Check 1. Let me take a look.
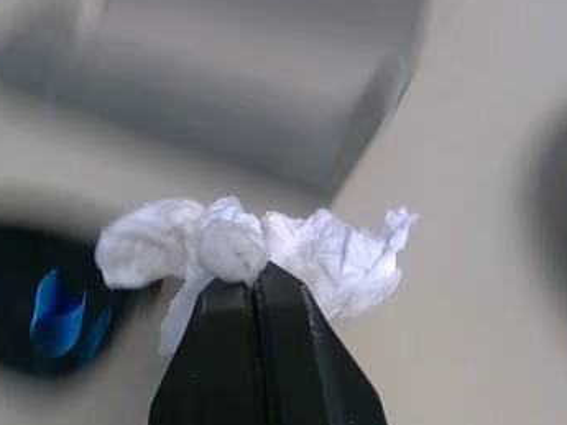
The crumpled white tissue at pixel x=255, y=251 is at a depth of 4.9 inches.
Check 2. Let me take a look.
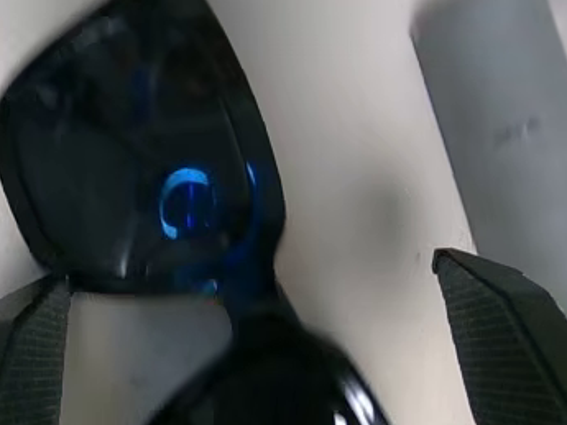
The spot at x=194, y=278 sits 5.6 inches from the camera.
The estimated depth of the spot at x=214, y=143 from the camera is 5.7 inches.
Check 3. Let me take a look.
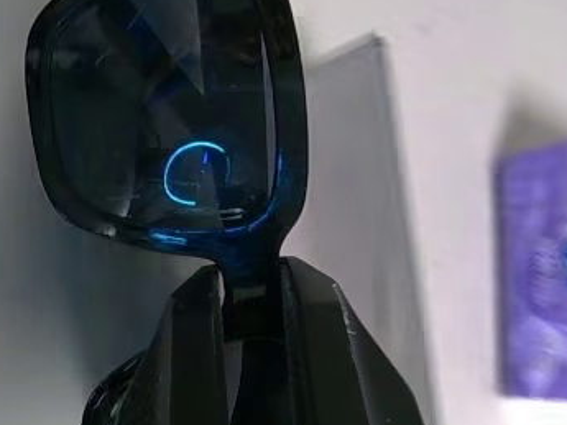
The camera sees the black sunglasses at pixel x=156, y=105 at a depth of 4.9 inches.
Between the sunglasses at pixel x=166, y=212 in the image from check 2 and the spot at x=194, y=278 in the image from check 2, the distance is 0.6 inches.
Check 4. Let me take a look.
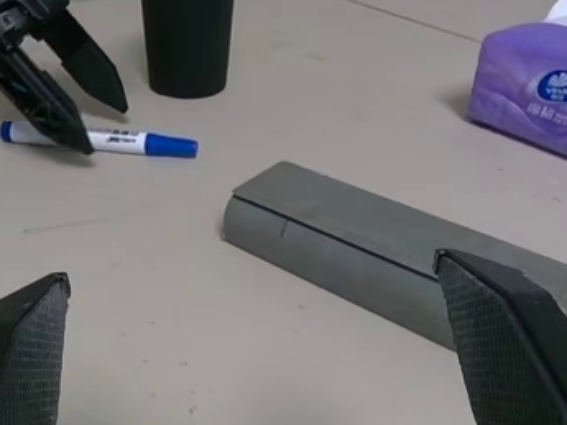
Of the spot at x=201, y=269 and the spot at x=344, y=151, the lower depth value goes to the spot at x=201, y=269.
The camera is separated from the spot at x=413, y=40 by 25.9 inches.
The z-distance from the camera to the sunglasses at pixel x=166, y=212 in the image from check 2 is 5.5 inches.
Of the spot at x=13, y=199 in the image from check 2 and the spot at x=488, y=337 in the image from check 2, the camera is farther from the spot at x=13, y=199 in the image from check 2.
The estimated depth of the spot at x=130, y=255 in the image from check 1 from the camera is 5.7 inches.
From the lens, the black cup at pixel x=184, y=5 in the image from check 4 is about 18.2 inches away.
